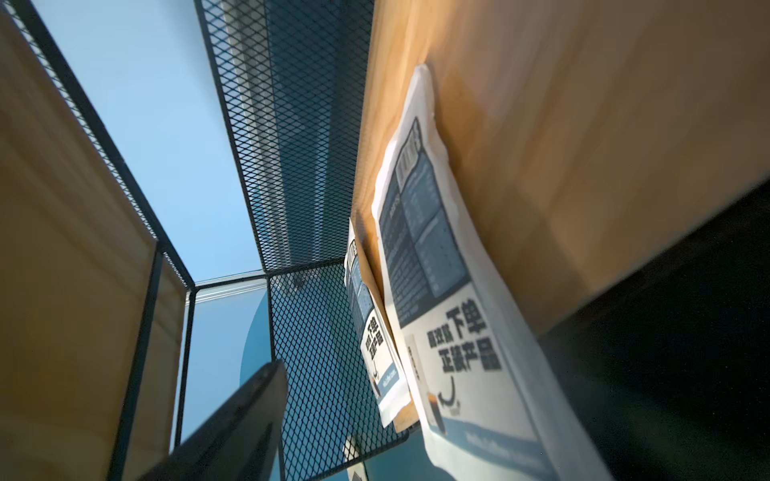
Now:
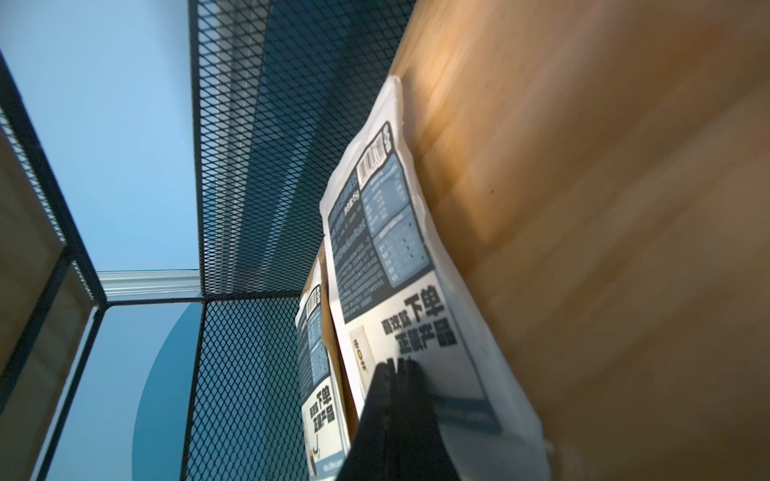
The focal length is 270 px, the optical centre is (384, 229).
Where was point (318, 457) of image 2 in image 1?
[376, 376]
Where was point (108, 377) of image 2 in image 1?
[211, 369]
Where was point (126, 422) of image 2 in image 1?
hidden
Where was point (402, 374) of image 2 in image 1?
moved
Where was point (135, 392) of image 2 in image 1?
[233, 378]
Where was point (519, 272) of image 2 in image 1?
[483, 139]
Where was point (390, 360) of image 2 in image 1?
moved
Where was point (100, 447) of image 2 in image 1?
hidden
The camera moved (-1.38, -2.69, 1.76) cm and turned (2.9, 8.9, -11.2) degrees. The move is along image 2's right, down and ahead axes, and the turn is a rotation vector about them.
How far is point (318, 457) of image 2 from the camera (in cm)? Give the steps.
Match in image 1: (376, 376)
Lens distortion: small, but non-square pixels can throw off triangulation
Depth by eye ≈ 15.6 cm
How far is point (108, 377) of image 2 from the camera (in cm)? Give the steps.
Match in image 1: (211, 369)
Lens distortion: small, but non-square pixels can throw off triangulation
Depth by eye ≈ 48.4 cm
